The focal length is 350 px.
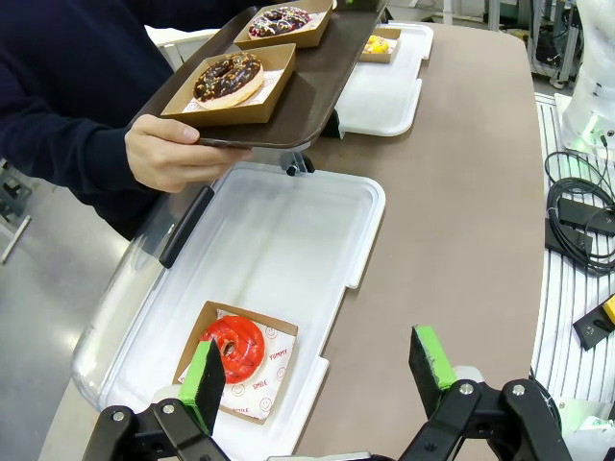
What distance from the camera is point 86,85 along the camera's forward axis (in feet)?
1.530

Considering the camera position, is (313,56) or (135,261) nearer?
(313,56)

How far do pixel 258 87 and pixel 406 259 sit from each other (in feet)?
0.984

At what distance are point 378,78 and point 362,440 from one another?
0.685 metres

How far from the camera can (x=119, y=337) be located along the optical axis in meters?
0.487

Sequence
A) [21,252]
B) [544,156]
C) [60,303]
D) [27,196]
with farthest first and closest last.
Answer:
1. [27,196]
2. [21,252]
3. [60,303]
4. [544,156]

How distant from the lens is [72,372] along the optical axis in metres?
0.474

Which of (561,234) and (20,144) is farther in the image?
(561,234)

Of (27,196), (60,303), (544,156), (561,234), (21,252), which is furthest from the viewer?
(27,196)

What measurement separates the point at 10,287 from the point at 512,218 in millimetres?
3118

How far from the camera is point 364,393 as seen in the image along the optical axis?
15.36 inches

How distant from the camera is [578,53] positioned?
1606 mm

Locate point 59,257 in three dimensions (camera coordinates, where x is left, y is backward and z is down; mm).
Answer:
(1751, -2019, 161)

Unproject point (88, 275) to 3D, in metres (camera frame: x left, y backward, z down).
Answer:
(1.356, -1.862, 0.249)

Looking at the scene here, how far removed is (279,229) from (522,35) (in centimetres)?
255.6

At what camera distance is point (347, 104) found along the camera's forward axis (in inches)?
26.40

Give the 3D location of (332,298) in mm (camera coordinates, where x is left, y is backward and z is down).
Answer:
(-34, -452, 83)

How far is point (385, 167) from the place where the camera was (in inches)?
22.39

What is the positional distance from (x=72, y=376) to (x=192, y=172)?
0.441m

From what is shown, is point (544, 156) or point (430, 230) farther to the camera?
point (544, 156)

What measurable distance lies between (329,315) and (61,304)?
2.114 meters

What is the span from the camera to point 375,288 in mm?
462

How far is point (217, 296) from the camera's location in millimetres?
502
